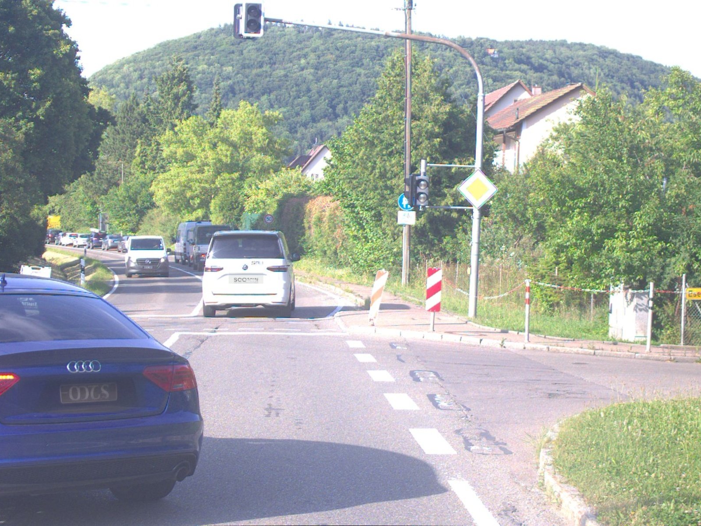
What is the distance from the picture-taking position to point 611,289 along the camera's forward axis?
28.8 m

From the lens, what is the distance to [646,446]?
10859mm

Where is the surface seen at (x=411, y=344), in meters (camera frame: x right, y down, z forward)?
(0.98, 1.32, 24.40)

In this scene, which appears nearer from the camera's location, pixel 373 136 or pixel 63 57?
pixel 373 136

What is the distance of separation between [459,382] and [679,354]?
8305 millimetres

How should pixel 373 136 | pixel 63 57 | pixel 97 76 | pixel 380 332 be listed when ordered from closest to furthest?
pixel 380 332 → pixel 373 136 → pixel 63 57 → pixel 97 76

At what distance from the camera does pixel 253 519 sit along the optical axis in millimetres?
8587

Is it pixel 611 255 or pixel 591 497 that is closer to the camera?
pixel 591 497

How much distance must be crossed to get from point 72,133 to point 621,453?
204 feet

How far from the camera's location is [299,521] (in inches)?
335

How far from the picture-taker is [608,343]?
26.3m

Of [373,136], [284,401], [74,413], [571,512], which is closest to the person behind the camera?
[74,413]

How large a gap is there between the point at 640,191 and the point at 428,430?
1494 centimetres

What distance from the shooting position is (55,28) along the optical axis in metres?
70.2

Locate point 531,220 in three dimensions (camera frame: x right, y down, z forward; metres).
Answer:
(5.67, -1.32, 47.11)

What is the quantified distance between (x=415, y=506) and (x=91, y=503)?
2074mm

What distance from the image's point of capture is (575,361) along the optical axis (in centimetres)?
2264

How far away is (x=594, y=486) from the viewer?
29.6ft

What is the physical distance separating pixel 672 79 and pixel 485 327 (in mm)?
5784

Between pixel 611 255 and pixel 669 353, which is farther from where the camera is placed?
pixel 611 255

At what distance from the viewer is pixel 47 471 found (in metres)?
7.42

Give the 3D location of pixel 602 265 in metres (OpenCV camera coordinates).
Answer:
(4.84, 0.05, 28.95)

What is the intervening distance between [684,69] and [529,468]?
18.4 m
